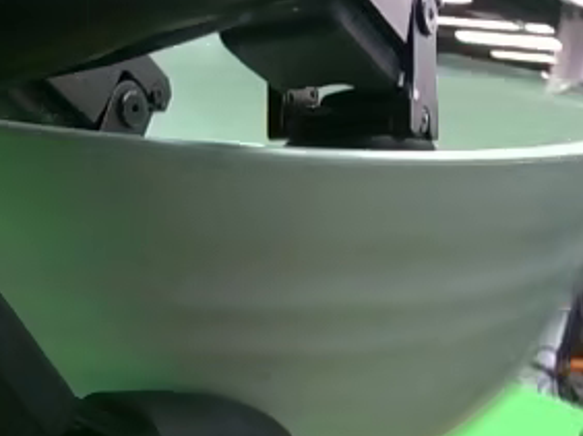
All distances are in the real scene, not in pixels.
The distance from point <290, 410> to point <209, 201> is 3.2cm.
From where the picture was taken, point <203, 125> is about 23.4cm away.
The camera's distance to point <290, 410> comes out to 10.2cm.
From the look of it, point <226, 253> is 8.8cm from the camera.
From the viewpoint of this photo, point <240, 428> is 9.6cm away.
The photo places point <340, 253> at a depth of 9.0cm.
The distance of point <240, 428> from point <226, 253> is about 2.2cm.
